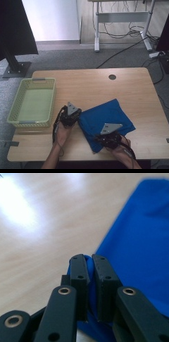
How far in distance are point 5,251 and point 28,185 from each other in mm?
188

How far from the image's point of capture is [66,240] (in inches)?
8.26

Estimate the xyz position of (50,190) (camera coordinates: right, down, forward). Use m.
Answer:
(-0.067, -0.132, 0.299)

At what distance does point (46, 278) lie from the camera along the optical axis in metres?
0.172

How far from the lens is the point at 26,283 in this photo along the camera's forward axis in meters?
0.169

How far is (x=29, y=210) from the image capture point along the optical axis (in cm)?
26.0

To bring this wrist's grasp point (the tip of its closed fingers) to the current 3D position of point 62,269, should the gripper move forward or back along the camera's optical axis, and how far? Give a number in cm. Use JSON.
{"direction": "forward", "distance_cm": 6.5}

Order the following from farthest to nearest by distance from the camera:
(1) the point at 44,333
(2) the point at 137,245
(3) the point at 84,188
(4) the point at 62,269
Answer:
(3) the point at 84,188 → (2) the point at 137,245 → (4) the point at 62,269 → (1) the point at 44,333

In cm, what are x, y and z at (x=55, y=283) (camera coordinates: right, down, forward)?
(-3.2, 2.8, 16.8)

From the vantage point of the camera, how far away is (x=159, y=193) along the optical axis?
257 millimetres

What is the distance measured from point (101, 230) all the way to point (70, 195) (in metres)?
0.112

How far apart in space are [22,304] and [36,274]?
0.038 metres

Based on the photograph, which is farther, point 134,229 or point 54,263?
point 134,229

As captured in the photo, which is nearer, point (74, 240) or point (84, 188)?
point (74, 240)

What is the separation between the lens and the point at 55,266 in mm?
182

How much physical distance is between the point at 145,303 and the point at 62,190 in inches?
11.23

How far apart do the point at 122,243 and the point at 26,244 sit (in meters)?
0.131

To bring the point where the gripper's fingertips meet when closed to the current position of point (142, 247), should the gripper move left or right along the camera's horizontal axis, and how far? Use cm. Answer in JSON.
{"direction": "right", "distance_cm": 6.9}

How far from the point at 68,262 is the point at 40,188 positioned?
208 millimetres

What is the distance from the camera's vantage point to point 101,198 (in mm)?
272

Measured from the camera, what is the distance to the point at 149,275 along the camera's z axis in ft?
0.564

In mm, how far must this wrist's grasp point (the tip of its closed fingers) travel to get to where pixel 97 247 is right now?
87

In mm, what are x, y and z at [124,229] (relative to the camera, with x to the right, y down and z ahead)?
(55, -38, 215)

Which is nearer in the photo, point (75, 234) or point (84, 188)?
point (75, 234)

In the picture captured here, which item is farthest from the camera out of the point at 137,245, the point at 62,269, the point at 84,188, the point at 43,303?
the point at 84,188

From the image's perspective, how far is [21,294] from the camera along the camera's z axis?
161 mm

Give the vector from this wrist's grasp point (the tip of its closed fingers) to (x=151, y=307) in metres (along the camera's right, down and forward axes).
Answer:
(0.024, 0.012, -0.053)
